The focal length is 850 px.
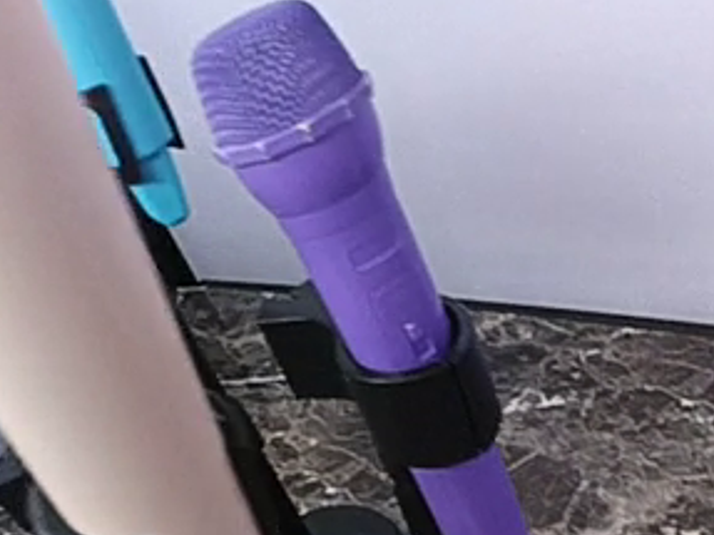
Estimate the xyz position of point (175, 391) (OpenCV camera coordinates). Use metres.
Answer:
(-0.028, 0.019, 0.127)

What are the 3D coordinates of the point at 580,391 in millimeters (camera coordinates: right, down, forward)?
(156, 82, 573)

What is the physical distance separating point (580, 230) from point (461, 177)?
0.340 ft

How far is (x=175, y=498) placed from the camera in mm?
132

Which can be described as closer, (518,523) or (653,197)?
(518,523)

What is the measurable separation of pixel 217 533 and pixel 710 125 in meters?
0.47

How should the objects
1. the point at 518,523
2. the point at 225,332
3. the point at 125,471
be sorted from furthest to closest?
the point at 225,332
the point at 518,523
the point at 125,471

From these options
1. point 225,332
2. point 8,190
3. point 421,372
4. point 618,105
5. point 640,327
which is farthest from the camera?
point 225,332

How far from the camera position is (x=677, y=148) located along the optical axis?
21.31 inches

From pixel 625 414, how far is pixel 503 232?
0.642 ft

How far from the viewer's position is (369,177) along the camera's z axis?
0.784ft

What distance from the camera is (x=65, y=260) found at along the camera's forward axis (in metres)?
0.10

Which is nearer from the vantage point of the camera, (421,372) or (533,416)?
(421,372)

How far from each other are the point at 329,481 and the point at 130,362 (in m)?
0.49

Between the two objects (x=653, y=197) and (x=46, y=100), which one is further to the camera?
(x=653, y=197)

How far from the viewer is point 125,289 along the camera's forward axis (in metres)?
0.11

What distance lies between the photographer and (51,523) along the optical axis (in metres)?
0.14

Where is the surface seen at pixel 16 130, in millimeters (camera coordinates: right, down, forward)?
(-38, -16, 92)

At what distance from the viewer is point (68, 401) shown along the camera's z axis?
0.11m

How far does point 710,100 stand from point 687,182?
6.5cm

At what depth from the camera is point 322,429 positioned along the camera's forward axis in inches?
25.31

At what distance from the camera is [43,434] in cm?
11.7

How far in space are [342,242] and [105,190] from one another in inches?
5.49
